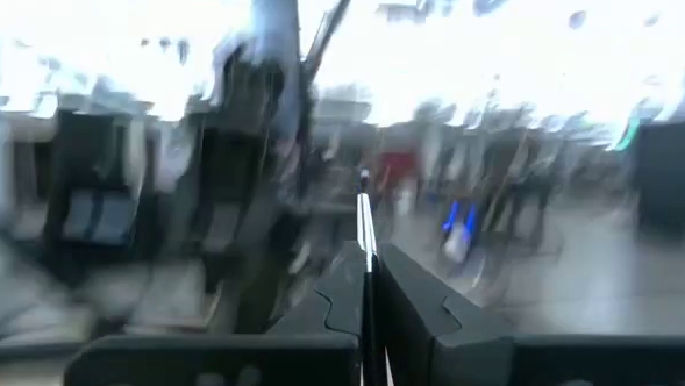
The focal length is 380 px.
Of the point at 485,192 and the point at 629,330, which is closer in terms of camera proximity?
the point at 629,330

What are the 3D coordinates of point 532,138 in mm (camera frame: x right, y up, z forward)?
(1953, 558, 3920)

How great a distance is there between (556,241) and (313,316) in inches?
178.30

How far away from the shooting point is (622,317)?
2.702 m

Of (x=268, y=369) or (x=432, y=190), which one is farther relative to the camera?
(x=432, y=190)

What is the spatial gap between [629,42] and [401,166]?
2216 millimetres

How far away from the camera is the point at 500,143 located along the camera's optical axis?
154.48 inches

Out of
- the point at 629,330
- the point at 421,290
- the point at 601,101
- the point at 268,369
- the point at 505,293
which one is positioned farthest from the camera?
the point at 601,101

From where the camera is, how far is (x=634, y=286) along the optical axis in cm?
334.7

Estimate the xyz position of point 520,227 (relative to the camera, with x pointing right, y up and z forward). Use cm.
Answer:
(185.7, -35.8, 397.7)

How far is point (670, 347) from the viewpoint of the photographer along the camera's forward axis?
3.6 cm

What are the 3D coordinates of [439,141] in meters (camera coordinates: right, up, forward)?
(0.993, 0.534, 3.916)

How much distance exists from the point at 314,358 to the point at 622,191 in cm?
483.5

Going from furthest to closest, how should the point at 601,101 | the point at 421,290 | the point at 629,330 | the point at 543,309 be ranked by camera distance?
the point at 601,101, the point at 543,309, the point at 629,330, the point at 421,290

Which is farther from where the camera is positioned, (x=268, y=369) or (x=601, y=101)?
(x=601, y=101)

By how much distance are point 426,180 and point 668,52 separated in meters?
2.272

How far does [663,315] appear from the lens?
9.017 ft

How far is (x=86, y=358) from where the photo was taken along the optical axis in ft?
0.116

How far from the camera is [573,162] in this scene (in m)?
3.927

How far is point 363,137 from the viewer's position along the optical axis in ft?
12.883

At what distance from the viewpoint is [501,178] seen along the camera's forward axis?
12.964ft

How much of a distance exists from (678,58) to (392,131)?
8.084 ft

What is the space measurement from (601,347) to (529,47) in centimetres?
405.6
